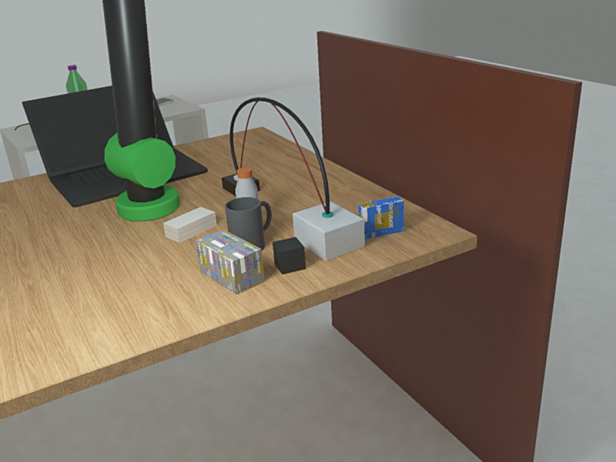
Quick one: depth of the box at pixel 230,261?
It's 1.08 metres away.

Camera distance of the block at pixel 189,224?
I'd say 1.32 metres.

Find the distance between the mug at pixel 248,219 and the box at pixel 230,261.
Just about 0.15 metres.

Depth difference? the spot at pixel 436,312 vs. the spot at pixel 302,202.
Roughly 0.39 metres farther from the camera.

Is the spot at pixel 254,215 more remote from the camera than the spot at pixel 227,442?
No.

Camera-to-mug at pixel 248,219 range?
1.21 metres or so.

How far off is the spot at pixel 279,254 from whoever took this picture?
Maybe 1.15 metres.

distance from camera to the spot at pixel 570,92?
1.24 metres, roughly.

